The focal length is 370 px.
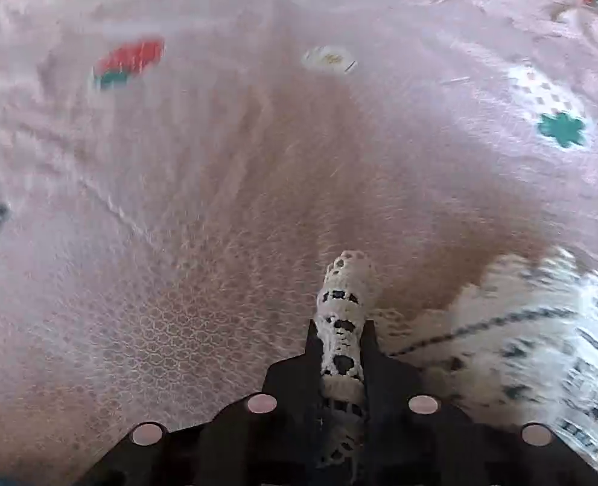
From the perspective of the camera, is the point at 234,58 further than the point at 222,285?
Yes

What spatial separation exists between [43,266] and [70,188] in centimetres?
4.4

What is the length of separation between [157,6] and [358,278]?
318 millimetres

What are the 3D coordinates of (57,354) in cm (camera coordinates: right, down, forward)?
(-10.0, 4.4, 12.2)

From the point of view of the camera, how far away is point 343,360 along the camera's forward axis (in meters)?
0.097

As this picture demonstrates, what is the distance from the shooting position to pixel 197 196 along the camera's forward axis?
0.158 m

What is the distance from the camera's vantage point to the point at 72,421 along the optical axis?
109 mm

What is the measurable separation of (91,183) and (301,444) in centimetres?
16.0

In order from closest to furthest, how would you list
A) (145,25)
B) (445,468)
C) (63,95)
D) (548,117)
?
(445,468), (548,117), (63,95), (145,25)

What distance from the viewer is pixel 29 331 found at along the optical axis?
12.7 cm

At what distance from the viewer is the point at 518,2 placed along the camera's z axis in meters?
0.265

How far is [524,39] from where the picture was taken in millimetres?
226

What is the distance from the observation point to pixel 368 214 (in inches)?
5.88

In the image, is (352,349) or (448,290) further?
(448,290)

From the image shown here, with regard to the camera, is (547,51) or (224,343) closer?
(224,343)

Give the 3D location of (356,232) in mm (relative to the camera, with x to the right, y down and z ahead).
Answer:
(23, -4, 145)

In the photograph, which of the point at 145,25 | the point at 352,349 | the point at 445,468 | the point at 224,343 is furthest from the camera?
the point at 145,25

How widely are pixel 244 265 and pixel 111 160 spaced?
0.099m

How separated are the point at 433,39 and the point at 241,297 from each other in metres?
0.217

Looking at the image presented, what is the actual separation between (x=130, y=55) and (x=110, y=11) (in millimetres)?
122

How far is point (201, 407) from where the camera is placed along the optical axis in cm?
11.3

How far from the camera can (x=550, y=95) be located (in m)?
0.186

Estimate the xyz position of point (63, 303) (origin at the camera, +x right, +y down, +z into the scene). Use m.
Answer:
(-0.101, 0.025, 0.133)
